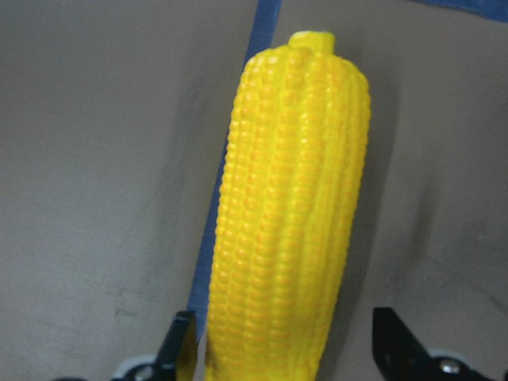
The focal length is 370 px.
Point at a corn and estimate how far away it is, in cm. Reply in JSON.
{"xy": [297, 139], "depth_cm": 12.0}
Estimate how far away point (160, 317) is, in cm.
16.9
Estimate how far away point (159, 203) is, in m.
0.167
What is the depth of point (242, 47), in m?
0.162
